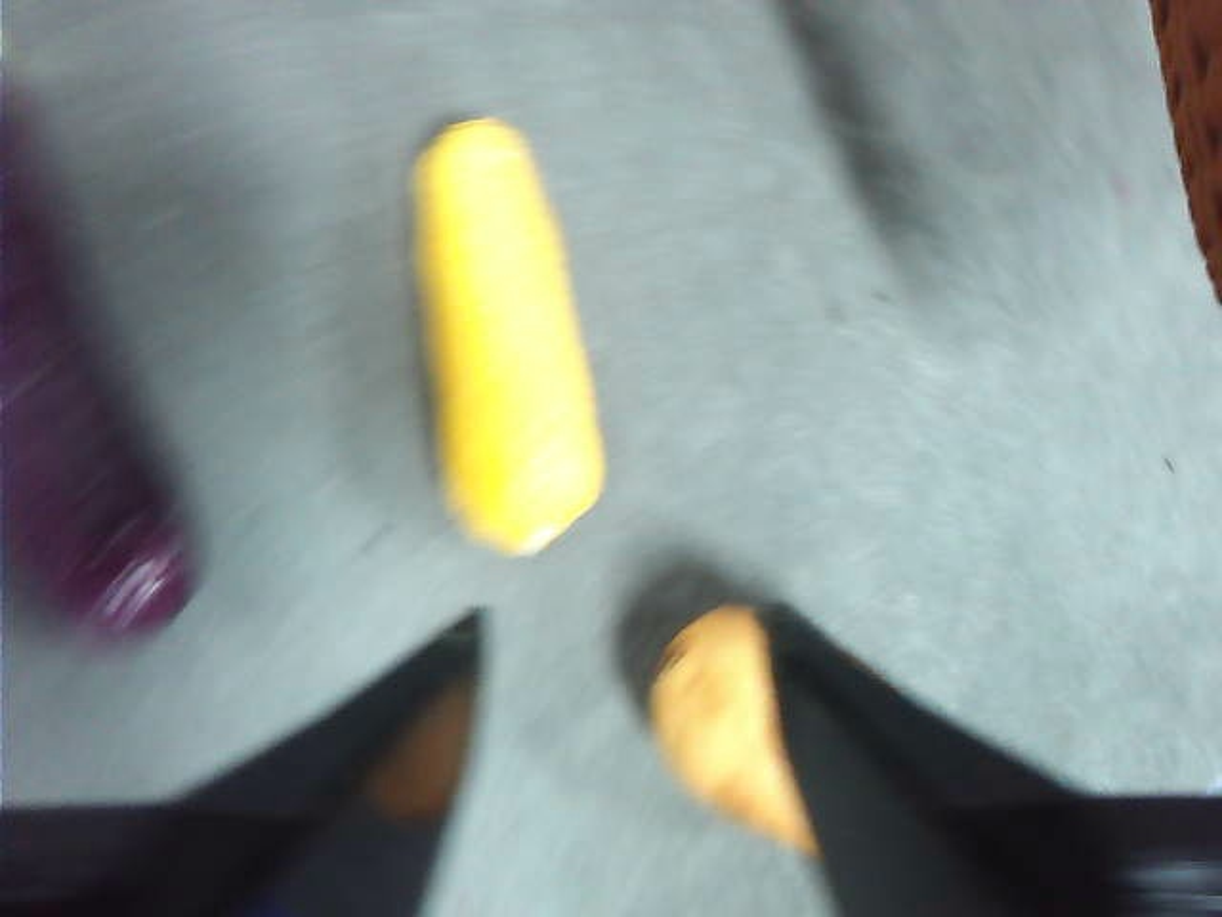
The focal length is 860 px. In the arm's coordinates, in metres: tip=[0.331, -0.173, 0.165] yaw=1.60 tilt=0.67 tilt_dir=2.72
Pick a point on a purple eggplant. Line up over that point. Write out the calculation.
Purple eggplant: at (96, 533)
Where the gripper would land: (465, 654)
Offset right in the picture ≈ -0.097 m
Offset up in the picture ≈ 0.028 m
Picture right, in the arm's axes = (cos(yaw), sin(yaw)) = (cos(1.60), sin(1.60)) = (-0.029, 1.000)
Picture up, in the arm's axes = (-sin(yaw), cos(yaw)) = (-1.000, -0.029)
Move = offset right × picture right + offset up × picture up = -0.097 × (-0.029, 1.000) + 0.028 × (-1.000, -0.029) = (-0.025, -0.098) m
Target = tip + move = (0.331, -0.173) + (-0.025, -0.098) = (0.306, -0.271) m
Distance to move = √((-0.025)² + (-0.098)²) = 0.101 m
Lined up before the move (within 0.02 m)? 0.101 ≥ 0.02, so no
